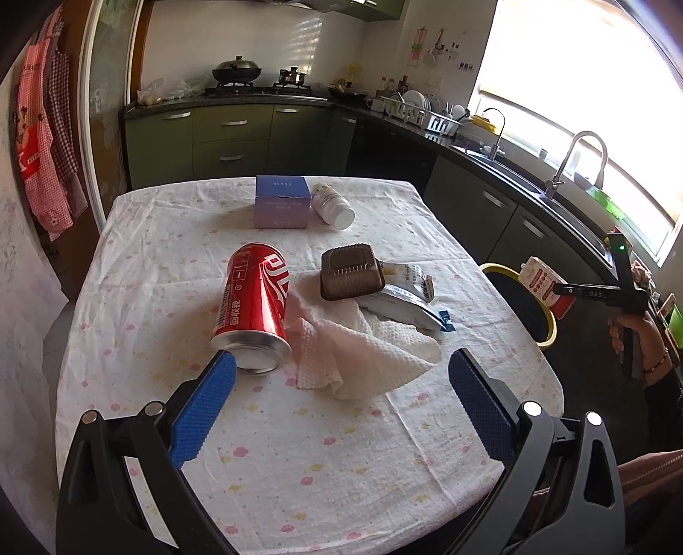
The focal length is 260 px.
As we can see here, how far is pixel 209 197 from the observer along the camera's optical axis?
38.2 cm

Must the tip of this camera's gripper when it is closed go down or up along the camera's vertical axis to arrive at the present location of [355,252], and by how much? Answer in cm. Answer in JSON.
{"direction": "up", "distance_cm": 6.7}

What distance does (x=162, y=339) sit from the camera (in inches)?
8.22

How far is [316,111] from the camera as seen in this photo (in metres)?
1.39

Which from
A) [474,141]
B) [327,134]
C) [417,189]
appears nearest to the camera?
[417,189]

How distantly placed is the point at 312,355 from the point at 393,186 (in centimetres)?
44.0

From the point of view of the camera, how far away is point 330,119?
4.808ft

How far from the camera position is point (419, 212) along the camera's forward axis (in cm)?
51.8

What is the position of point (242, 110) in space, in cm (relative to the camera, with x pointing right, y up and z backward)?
(-53.9, 95.5, -117.4)

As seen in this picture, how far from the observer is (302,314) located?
25.5 cm

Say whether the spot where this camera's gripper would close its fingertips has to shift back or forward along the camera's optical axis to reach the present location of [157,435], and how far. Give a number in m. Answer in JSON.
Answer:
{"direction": "back", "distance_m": 0.080}

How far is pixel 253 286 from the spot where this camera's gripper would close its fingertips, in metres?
0.10

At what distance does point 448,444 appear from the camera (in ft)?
0.63

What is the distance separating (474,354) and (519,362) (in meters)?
0.08

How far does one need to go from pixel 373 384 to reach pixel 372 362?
2.0 centimetres

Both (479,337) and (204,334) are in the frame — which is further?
(479,337)

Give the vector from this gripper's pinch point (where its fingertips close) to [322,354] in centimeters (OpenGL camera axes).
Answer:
(-1.4, -3.0, -9.7)

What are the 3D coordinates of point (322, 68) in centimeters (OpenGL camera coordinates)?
(-13.1, 168.5, -157.4)

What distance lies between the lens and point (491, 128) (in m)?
1.11

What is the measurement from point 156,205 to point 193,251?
0.14 meters

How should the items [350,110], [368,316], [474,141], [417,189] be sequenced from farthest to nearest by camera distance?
[350,110] > [474,141] > [417,189] > [368,316]

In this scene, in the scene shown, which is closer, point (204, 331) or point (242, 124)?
point (204, 331)

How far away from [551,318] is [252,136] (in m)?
1.61

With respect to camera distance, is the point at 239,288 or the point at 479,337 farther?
the point at 479,337

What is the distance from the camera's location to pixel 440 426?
204mm

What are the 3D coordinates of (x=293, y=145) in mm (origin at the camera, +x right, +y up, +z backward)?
(-281, 852, -1480)

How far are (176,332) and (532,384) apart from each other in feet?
1.37
